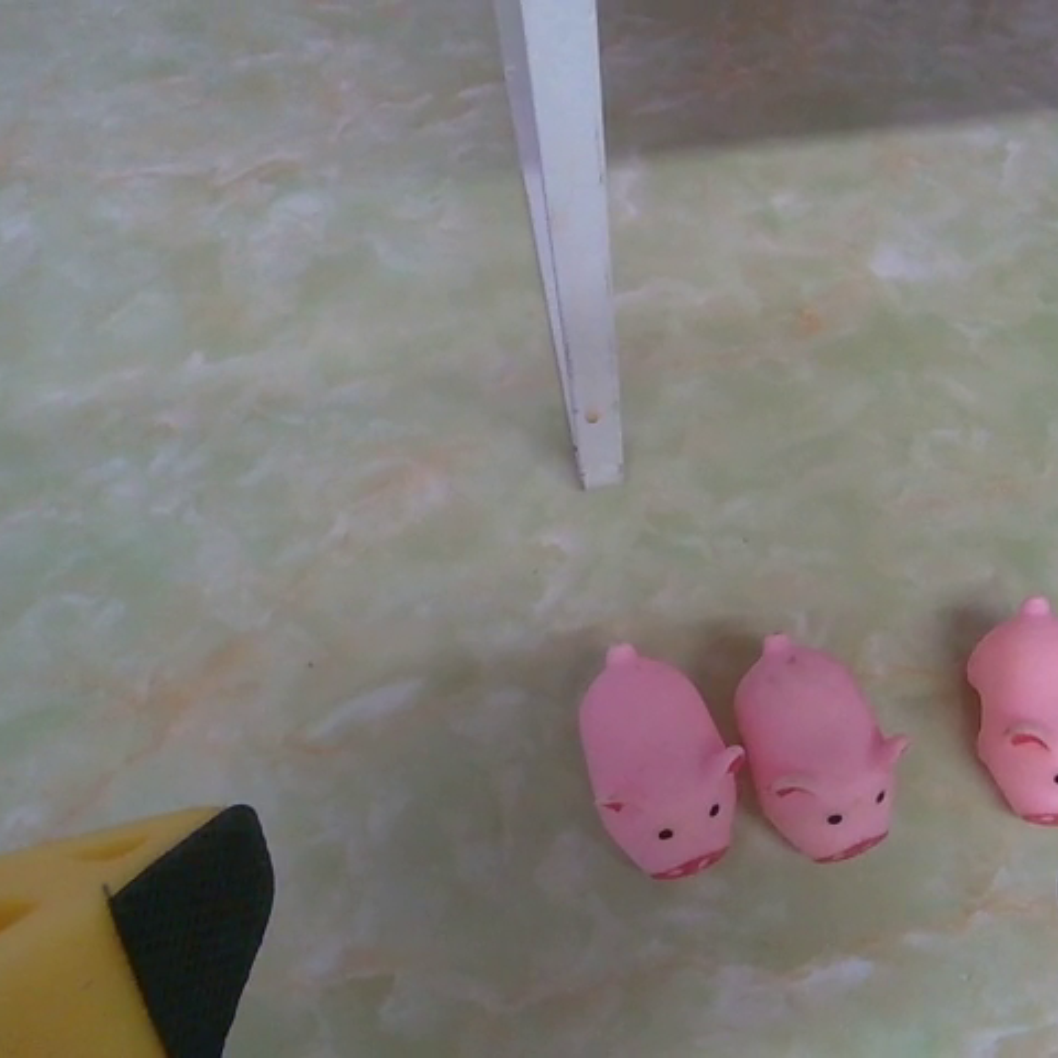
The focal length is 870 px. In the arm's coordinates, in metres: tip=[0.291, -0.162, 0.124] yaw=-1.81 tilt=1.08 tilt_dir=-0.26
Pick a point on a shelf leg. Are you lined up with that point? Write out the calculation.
Shelf leg: pixel (571, 243)
Going straight down, the gripper lands at: (649, 935)
Offset right in the image: about -0.020 m
Offset up in the image: about 0.112 m
Image right, in the arm's axes = (cos(yaw), sin(yaw)) = (cos(-1.81), sin(-1.81)) = (-0.237, -0.972)
Image up, in the arm's axes = (-sin(yaw), cos(yaw)) = (0.972, -0.237)
Move = offset right * image right + offset up * image up = -0.020 * (-0.237, -0.972) + 0.112 * (0.972, -0.237) = (0.114, -0.007) m
Target = tip + move = (0.291, -0.162) + (0.114, -0.007) = (0.405, -0.169) m
Length of the move = sqrt(0.114^2 + (-0.007)^2) = 0.114 m
Lined up (within 0.02 m)? 0.114 >= 0.02, so no
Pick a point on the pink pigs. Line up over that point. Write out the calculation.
Pink pigs: pixel (814, 750)
Going straight down, the gripper lands at: (649, 935)
Offset right in the image: about 0.034 m
Offset up in the image: about 0.034 m
Image right, in the arm's axes = (cos(yaw), sin(yaw)) = (cos(-1.81), sin(-1.81)) = (-0.237, -0.972)
Image up, in the arm's axes = (-sin(yaw), cos(yaw)) = (0.972, -0.237)
Move = offset right * image right + offset up * image up = 0.034 * (-0.237, -0.972) + 0.034 * (0.972, -0.237) = (0.025, -0.041) m
Target = tip + move = (0.291, -0.162) + (0.025, -0.041) = (0.316, -0.203) m
Length of the move = sqrt(0.025^2 + (-0.041)^2) = 0.048 m
Lined up to begin with (within 0.02 m)? 0.048 >= 0.02, so no
